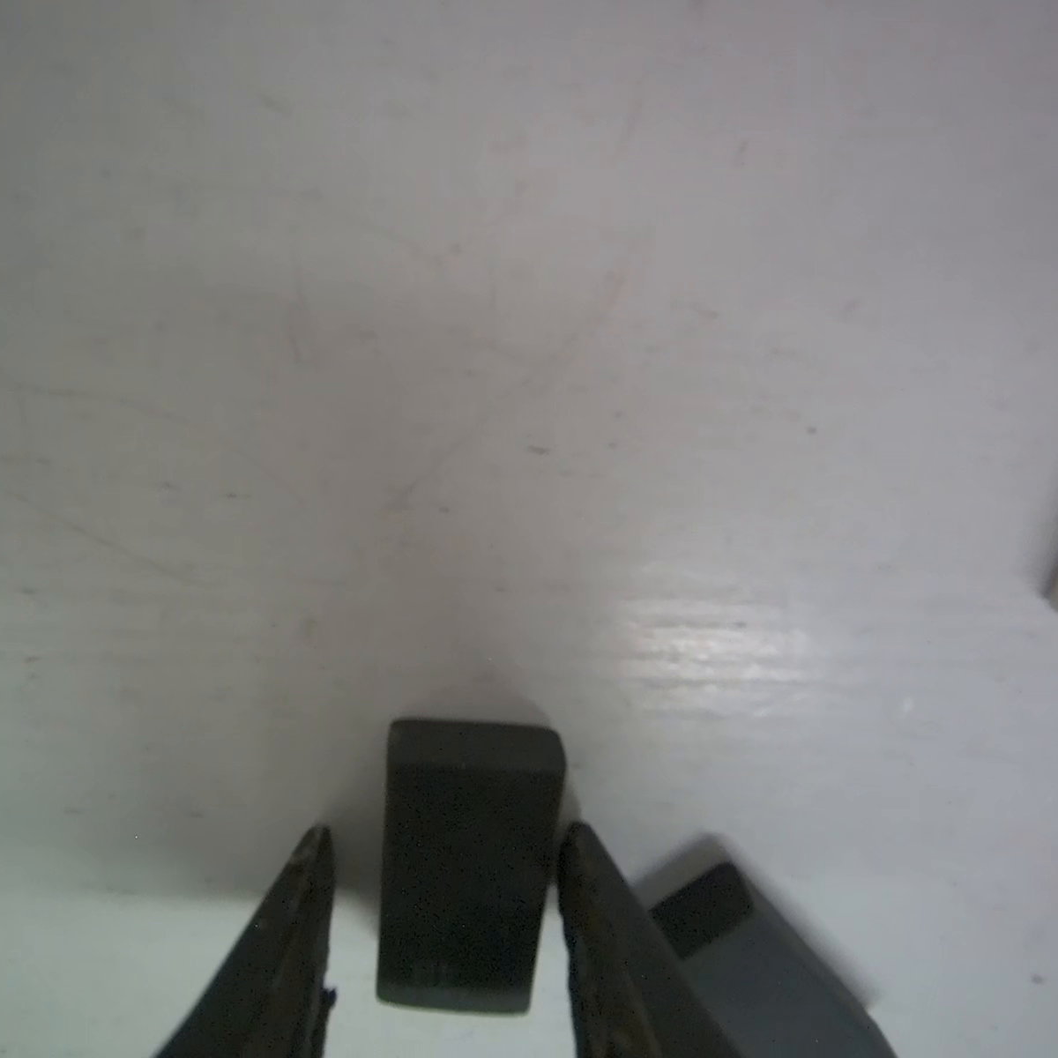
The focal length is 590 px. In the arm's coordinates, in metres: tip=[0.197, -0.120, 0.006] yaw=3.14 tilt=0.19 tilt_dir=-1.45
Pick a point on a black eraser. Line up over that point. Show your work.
Black eraser: pixel (473, 777)
Going straight down, the gripper lands at: (449, 858)
Offset right in the image ~ 0.003 m
Offset up in the image ~ 0.020 m
Image right, in the arm's axes = (cos(yaw), sin(yaw)) = (cos(3.14), sin(3.14)) = (-1.000, 0.002)
Image up, in the arm's axes = (-sin(yaw), cos(yaw)) = (-0.002, -1.000)
Move = offset right * image right + offset up * image up = 0.003 * (-1.000, 0.002) + 0.020 * (-0.002, -1.000) = (-0.003, -0.020) m
Goal = tip + move = (0.197, -0.120) + (-0.003, -0.020) = (0.194, -0.140) m
Distance to move = sqrt((-0.003)**2 + (-0.020)**2) = 0.02022 m
Lined up before the move (within 0.02 m)? 0.02022 >= 0.02, so no
